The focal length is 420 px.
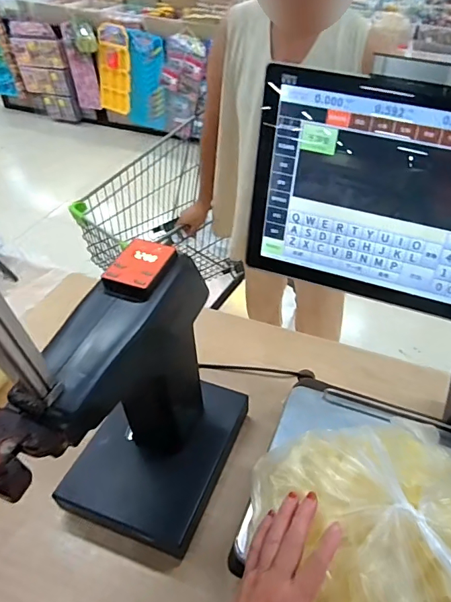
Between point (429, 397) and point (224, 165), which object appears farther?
point (224, 165)

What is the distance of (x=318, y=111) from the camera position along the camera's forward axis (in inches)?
19.95

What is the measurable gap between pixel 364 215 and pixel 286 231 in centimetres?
11.0

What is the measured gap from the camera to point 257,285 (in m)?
1.493

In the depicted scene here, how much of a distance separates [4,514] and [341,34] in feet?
3.444

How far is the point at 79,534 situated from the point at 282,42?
0.993 metres

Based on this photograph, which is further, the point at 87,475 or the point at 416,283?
the point at 87,475

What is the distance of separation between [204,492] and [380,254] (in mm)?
425

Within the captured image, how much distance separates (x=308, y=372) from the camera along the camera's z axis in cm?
84.6

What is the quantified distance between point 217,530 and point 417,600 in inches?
12.67

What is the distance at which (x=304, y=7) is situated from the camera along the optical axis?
855 mm

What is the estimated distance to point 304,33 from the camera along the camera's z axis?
0.894 metres

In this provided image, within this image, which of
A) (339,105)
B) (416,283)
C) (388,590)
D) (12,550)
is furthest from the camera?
(12,550)

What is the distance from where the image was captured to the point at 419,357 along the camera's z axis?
1.784 metres

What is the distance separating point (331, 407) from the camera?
2.112 ft

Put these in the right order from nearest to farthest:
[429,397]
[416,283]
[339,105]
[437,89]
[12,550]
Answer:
1. [437,89]
2. [339,105]
3. [416,283]
4. [12,550]
5. [429,397]

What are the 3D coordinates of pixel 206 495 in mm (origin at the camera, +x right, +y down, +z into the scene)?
(-23, 293, 658)

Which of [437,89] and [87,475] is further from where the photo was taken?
[87,475]

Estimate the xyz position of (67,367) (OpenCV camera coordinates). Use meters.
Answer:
(-0.140, 0.059, 0.410)

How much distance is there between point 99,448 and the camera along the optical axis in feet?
2.195

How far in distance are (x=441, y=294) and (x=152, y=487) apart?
482 millimetres

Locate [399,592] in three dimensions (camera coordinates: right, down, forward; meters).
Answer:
(0.155, 0.256, 0.364)

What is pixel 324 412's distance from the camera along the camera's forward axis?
643 mm
